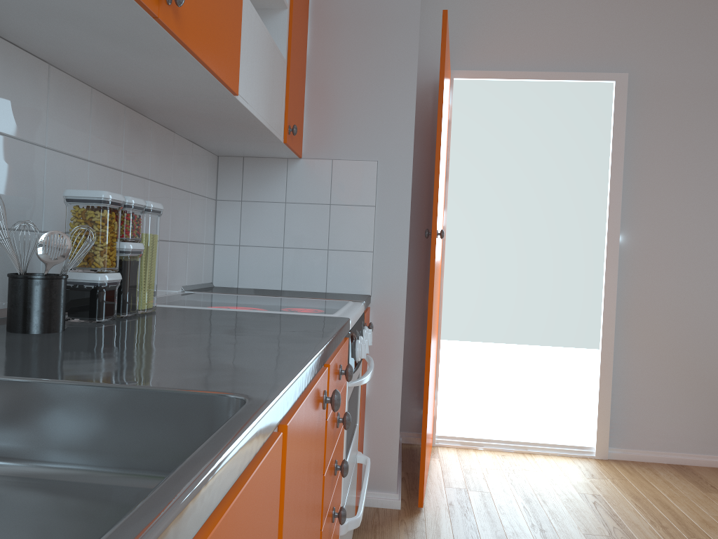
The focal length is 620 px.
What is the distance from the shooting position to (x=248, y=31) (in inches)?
66.7

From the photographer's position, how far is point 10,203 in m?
1.26

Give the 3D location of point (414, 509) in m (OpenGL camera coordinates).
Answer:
(0.30, -1.01, -2.54)

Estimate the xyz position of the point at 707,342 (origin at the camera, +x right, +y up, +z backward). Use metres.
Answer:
(1.95, -0.42, -3.29)

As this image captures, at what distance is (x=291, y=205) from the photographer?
2.58 meters

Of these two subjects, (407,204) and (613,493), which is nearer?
(407,204)

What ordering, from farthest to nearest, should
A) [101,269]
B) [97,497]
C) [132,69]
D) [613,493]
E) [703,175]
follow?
1. [703,175]
2. [613,493]
3. [132,69]
4. [101,269]
5. [97,497]

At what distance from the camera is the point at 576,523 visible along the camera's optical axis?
2.47m

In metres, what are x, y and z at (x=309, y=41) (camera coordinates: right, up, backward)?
(-0.13, 0.92, -2.57)

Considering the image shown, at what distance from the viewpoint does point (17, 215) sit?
1.29 metres

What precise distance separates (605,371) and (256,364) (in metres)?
2.92

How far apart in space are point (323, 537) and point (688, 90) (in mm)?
3156

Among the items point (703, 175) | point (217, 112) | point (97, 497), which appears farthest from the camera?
point (703, 175)

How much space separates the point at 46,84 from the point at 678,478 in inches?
127

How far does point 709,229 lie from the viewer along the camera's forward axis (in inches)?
129

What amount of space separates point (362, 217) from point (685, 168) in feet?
6.29

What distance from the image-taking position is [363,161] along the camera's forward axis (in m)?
2.55

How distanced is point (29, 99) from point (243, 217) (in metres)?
1.33

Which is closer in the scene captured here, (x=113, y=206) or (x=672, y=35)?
(x=113, y=206)

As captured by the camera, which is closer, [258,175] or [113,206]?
[113,206]

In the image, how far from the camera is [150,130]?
75.7 inches

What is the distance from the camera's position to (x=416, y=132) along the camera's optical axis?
3.44m

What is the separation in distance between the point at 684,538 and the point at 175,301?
211cm
